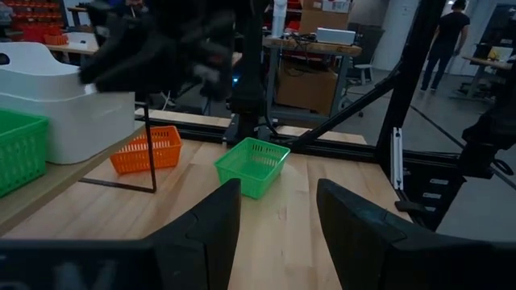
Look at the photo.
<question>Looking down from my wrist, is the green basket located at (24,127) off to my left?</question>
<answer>Yes</answer>
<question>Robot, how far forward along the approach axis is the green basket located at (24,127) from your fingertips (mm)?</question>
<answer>Approx. 145 mm</answer>
